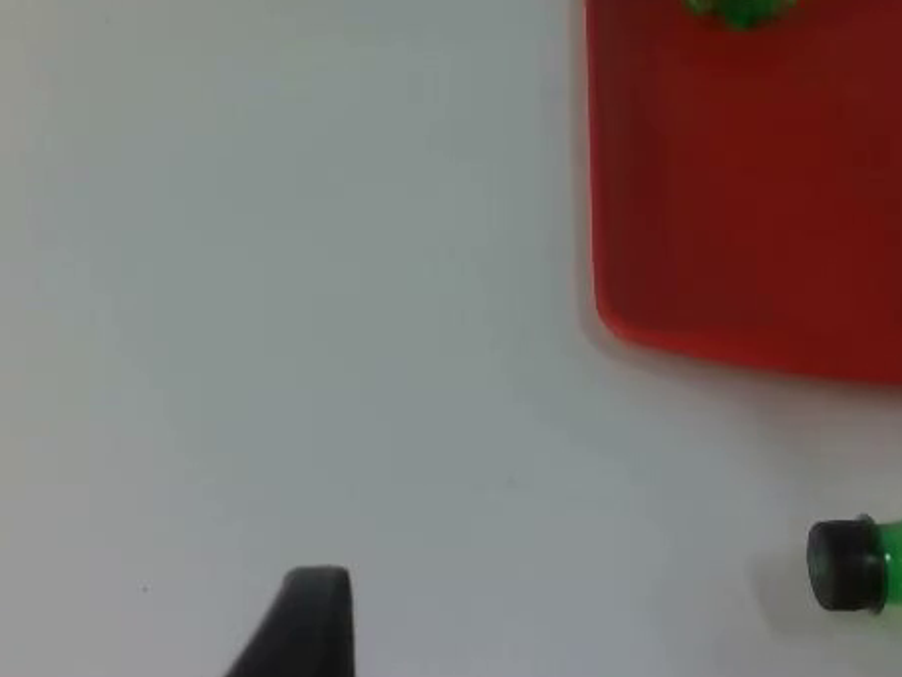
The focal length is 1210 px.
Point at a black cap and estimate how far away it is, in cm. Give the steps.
Location: (847, 564)
Edges: (847, 521), (847, 610)
Size in pixels = 610 - 521 = 89 px
Physical size ≈ 2.9 cm
Depth = focal length * physical size / size in pixels = 1210 * 2.9 / 89 = 39.4 cm
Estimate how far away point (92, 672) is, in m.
0.419
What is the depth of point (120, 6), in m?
0.662
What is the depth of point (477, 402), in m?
0.483
